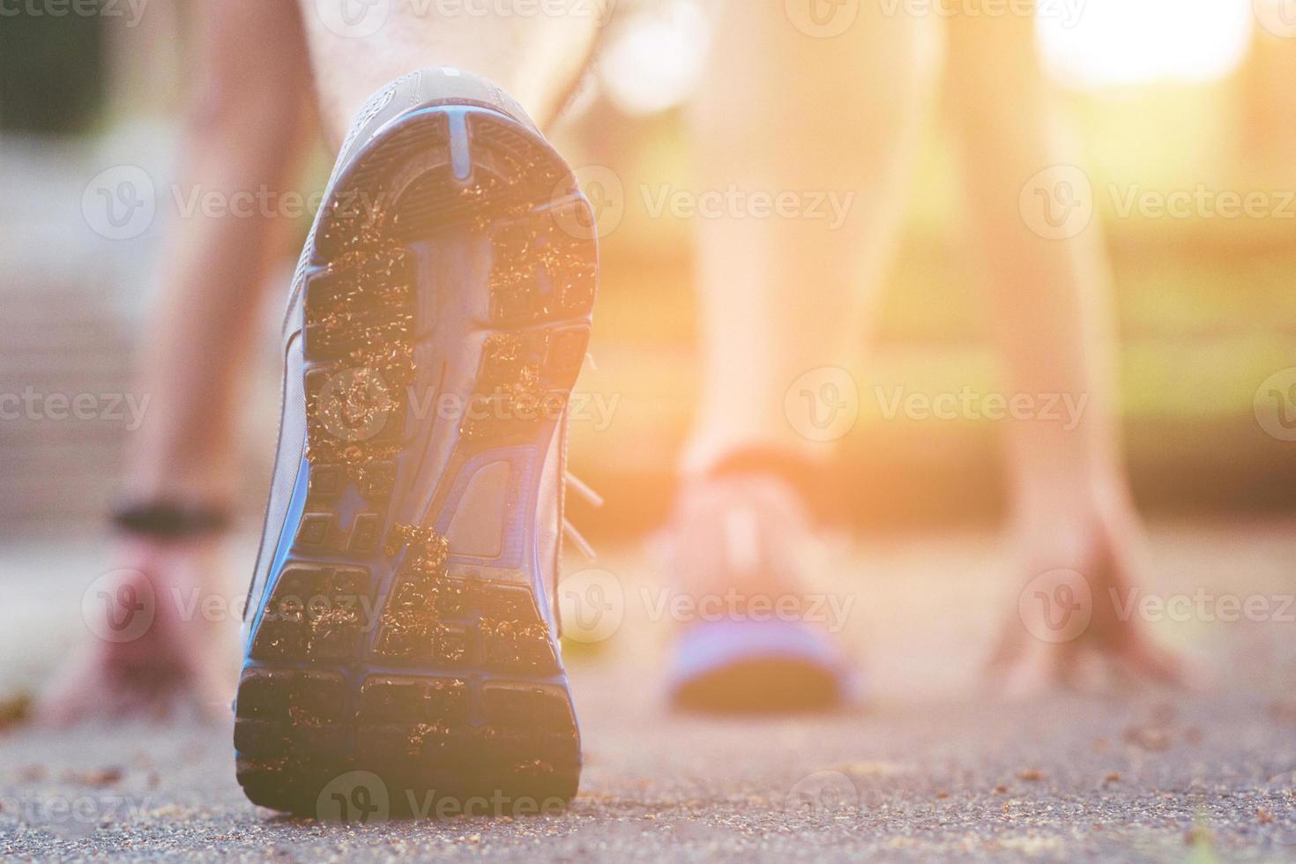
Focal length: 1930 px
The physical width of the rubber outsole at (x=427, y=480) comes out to 85 millimetres.
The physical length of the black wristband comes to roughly 61 millimetres.
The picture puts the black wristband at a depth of 1013 millimetres.
